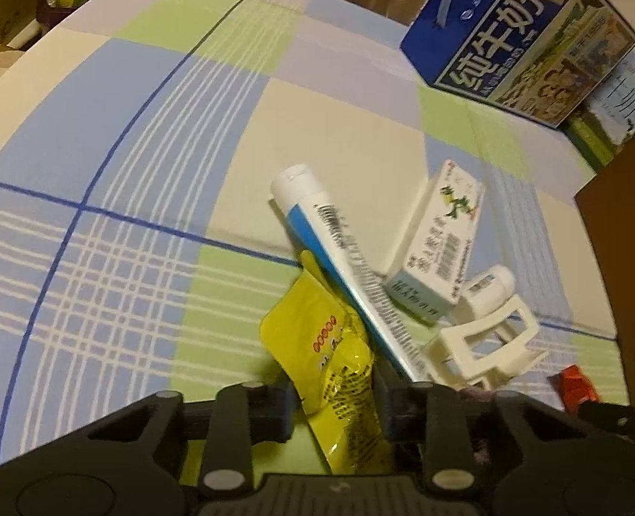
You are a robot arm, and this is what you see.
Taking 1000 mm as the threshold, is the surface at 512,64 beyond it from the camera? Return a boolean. False
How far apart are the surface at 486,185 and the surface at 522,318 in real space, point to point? ~153 mm
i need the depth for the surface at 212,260 It's roughly 197 mm from the lens.
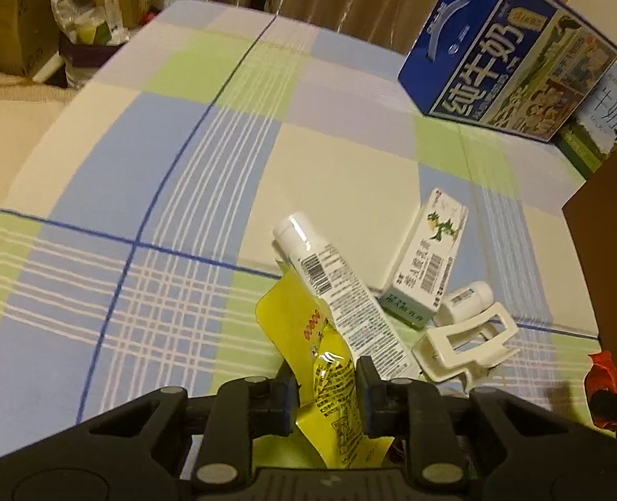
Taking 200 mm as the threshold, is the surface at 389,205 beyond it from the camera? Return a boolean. True
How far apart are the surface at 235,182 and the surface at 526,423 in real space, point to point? ~270 mm
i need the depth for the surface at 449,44 It's roughly 391 mm from the lens.
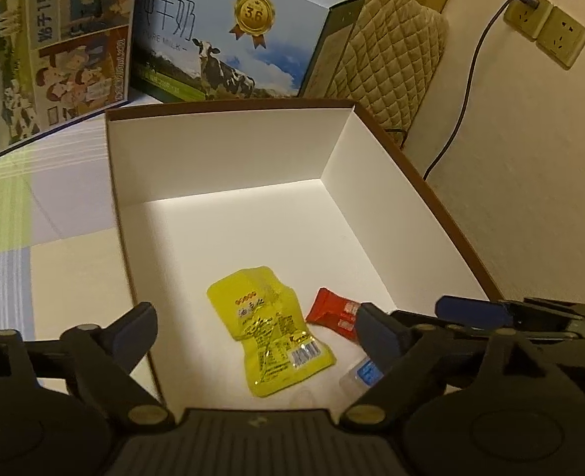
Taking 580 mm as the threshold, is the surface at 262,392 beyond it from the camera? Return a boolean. False
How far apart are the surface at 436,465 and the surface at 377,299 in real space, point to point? ~327 mm
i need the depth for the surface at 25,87 It's roughly 289 mm from the lens.
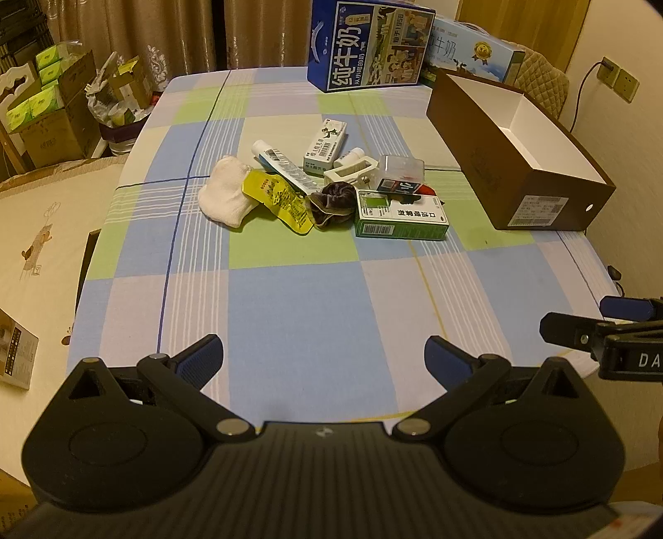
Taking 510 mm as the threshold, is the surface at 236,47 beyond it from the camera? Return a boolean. True
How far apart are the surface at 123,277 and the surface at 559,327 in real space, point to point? ~414 mm
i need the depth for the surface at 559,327 It's roughly 147 mm from the lens.
